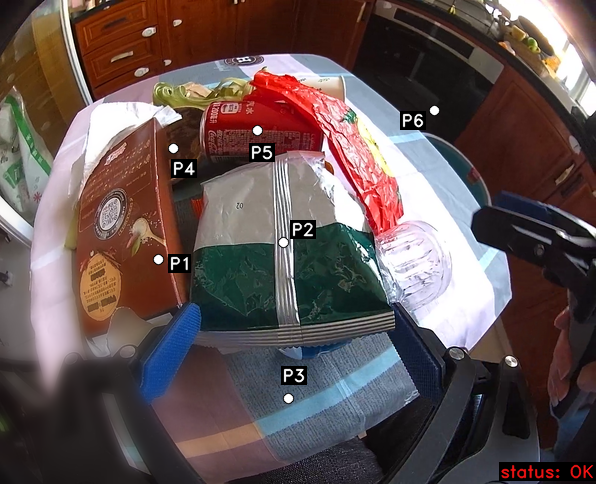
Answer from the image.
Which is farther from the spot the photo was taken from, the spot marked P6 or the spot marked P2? spot marked P6
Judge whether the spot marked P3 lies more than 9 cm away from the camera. yes
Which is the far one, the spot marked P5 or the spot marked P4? spot marked P4
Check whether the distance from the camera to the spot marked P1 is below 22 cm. yes
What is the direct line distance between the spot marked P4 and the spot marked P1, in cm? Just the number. 15
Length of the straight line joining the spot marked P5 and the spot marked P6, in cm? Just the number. 83
